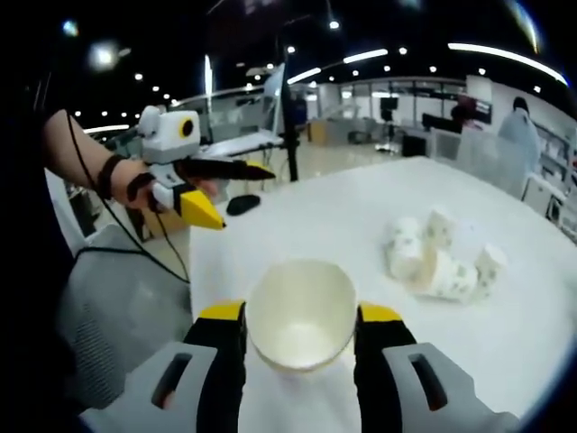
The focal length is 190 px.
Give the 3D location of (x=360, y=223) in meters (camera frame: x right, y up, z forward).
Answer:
(0.133, -0.008, 0.397)

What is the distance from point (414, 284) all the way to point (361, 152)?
455.4cm

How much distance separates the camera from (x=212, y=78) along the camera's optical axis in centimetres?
383.7

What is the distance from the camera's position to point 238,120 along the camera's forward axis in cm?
511.1

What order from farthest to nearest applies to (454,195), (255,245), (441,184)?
(441,184) > (454,195) > (255,245)

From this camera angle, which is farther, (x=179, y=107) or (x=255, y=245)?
(x=179, y=107)

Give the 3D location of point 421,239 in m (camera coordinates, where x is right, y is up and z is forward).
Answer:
(0.187, -0.030, 0.247)

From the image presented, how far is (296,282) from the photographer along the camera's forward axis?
0.125 meters

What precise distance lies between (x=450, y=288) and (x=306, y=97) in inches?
234.96

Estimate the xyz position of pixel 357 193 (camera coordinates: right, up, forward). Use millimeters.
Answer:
(170, 74, 528)

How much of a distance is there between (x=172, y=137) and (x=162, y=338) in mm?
257

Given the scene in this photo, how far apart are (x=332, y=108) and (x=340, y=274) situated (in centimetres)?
578.4

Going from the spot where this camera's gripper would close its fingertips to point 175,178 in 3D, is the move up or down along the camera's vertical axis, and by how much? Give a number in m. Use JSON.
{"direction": "up", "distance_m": 0.102}

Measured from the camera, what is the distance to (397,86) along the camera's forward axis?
12.418 feet

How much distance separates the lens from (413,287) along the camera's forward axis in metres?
0.237

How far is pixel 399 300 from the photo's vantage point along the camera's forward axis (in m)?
0.222

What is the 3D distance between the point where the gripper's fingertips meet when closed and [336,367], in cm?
11.3

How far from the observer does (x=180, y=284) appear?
267 millimetres

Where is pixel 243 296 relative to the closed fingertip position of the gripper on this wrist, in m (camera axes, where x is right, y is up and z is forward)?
(-0.091, -0.057, 0.129)

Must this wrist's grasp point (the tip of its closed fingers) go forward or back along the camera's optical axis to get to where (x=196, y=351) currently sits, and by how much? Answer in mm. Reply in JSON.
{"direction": "back", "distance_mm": 75}

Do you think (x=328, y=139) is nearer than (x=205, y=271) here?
No

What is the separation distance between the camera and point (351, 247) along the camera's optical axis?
1.090 ft

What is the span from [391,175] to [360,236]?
1.412ft

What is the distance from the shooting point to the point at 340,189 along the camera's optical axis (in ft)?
1.830

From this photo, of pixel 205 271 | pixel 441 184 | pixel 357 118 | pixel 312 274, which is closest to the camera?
pixel 312 274

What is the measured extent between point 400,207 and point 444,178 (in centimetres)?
42.6

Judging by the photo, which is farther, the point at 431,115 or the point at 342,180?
the point at 431,115
